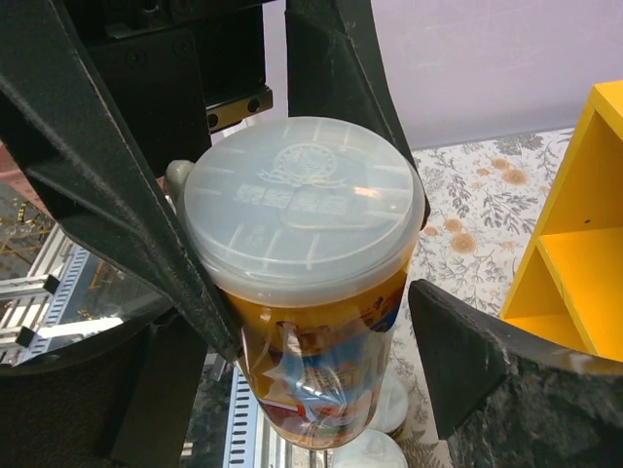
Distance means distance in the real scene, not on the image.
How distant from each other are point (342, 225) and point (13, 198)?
7.928ft

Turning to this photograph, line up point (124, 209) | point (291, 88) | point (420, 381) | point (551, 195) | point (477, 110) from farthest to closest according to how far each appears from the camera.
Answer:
point (477, 110) → point (420, 381) → point (551, 195) → point (291, 88) → point (124, 209)

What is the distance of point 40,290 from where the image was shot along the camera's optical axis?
0.696m

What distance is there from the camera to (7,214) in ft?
6.080

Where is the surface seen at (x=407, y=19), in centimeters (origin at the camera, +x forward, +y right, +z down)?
(63.2, 15.5, -36.5)

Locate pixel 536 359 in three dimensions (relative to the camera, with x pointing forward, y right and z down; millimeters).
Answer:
(70, 41, 22)

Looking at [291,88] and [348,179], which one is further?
[291,88]

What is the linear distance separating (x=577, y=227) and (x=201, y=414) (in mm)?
502

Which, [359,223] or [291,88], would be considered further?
[291,88]

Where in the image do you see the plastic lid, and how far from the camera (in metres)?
(304, 190), 0.092 metres

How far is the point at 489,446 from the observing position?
3.11 inches

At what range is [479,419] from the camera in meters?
0.083

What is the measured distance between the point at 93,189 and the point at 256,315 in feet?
0.177

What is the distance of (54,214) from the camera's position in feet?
0.395

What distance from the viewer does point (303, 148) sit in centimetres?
10.3

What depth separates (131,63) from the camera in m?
0.115

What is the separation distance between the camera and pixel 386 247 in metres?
0.085

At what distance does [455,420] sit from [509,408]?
32 mm
